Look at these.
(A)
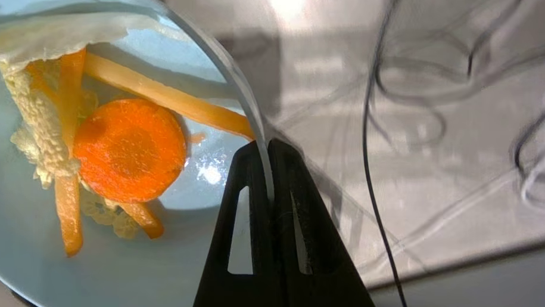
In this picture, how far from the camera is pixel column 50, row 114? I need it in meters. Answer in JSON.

{"estimate_m": 0.104}

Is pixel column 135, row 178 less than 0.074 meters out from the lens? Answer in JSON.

{"estimate": false}

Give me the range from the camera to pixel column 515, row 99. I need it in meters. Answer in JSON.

{"estimate_m": 0.587}

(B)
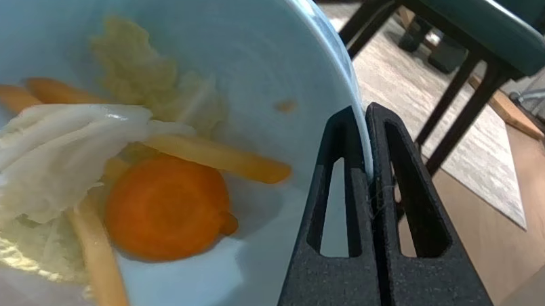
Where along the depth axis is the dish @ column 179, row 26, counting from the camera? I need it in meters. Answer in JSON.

{"estimate_m": 0.150}

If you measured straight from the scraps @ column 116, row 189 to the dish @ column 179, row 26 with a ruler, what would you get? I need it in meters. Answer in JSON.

{"estimate_m": 0.057}

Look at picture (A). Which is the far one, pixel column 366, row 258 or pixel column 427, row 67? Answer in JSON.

{"estimate": "pixel column 366, row 258"}

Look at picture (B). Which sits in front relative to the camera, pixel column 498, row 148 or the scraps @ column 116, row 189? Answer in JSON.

{"estimate": "scraps @ column 116, row 189"}

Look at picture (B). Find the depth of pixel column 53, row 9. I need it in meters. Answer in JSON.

{"estimate_m": 0.132}

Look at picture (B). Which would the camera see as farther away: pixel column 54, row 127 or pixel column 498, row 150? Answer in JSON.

{"estimate": "pixel column 498, row 150"}

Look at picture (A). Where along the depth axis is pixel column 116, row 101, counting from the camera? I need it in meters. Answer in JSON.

{"estimate_m": 0.113}

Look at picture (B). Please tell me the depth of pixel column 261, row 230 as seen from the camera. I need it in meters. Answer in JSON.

{"estimate_m": 0.172}

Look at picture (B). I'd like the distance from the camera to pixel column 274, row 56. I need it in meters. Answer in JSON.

{"estimate_m": 0.146}

